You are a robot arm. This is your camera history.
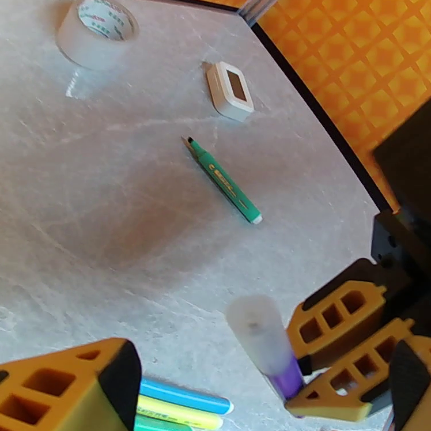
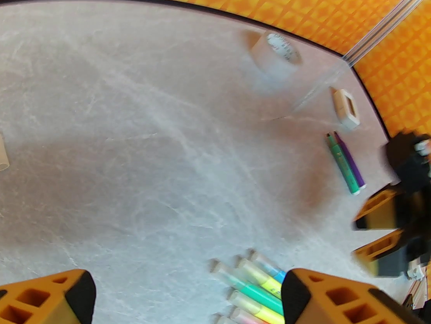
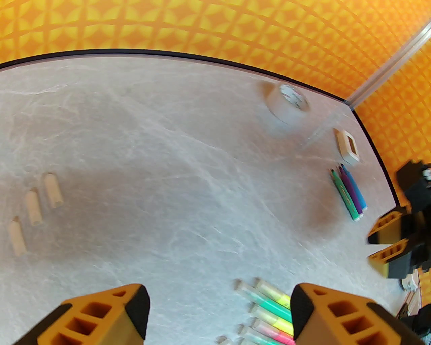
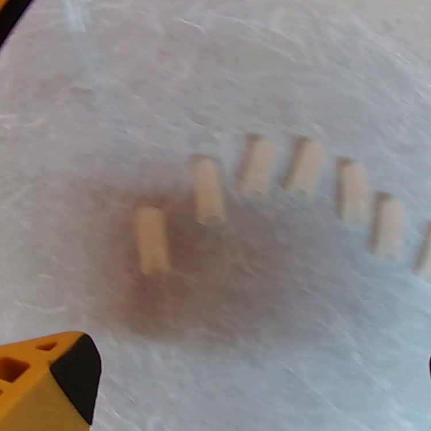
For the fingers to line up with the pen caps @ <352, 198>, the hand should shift 7 centimetres to the right.
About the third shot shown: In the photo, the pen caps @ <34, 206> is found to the left of the gripper.
